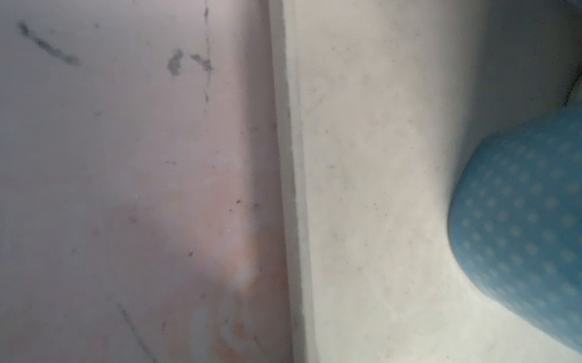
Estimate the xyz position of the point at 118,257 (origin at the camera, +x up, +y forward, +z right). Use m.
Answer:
(-0.014, 0.076, -0.033)

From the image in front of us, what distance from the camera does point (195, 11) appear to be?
8.0 centimetres

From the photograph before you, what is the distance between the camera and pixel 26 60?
0.217ft

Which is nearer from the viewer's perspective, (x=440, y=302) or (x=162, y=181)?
(x=162, y=181)

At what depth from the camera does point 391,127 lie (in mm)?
103

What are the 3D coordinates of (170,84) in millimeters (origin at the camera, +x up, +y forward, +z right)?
(18, 79, -24)

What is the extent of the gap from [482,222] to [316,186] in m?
0.050

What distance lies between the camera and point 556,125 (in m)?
0.095

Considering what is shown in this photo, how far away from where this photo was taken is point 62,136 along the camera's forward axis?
6.9 centimetres

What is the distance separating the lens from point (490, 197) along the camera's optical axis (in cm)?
10.2

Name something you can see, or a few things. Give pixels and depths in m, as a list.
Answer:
- low-rimmed cream-pink tray (367, 195): 0.100 m

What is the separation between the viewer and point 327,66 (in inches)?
3.63

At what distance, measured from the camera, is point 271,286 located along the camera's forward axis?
0.091 metres

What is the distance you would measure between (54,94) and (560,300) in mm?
111

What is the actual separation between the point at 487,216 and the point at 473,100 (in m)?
0.038

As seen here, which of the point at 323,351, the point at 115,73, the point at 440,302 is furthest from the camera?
the point at 440,302

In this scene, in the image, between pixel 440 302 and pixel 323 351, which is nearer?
pixel 323 351

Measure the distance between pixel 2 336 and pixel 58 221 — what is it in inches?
0.76
